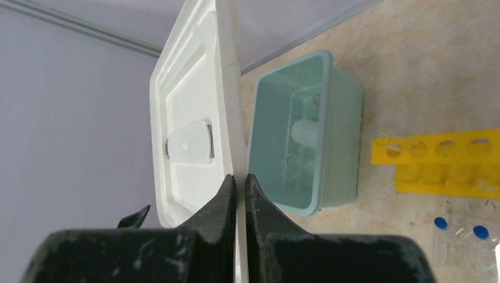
Q1. Can you work out the 3D position of the white lid relative to the camera? Please use x right, y down, z forward and give the numbers in cm.
A1. (-4.1, -8.8, 21.2)

